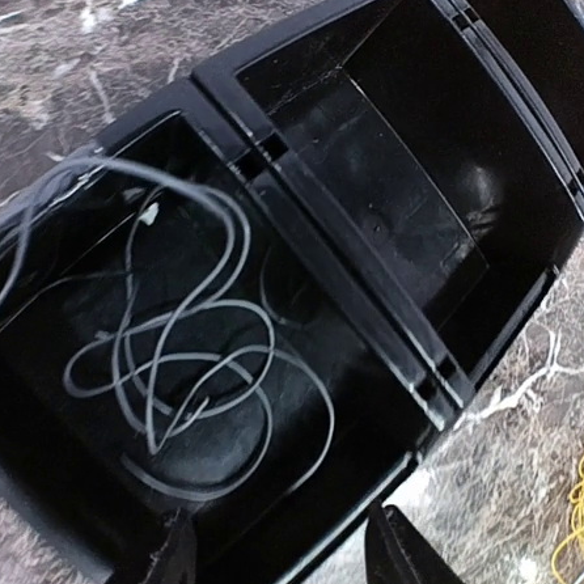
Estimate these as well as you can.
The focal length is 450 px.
Advance the TCP 7.5 cm along its approach direction: would it remain short of the black three-compartment tray near (x=417, y=139)? (Y/N)
Answer: Y
how much to move the arm left or right and up or down so it lines up with the black three-compartment tray near (x=417, y=139)
In centimeters, please. Count right and up as positive.
Answer: [7.5, 7.1]
Could you estimate how far the marble near (x=29, y=60) is from the fingertips of the gripper (centimeters)?
Answer: 22.2
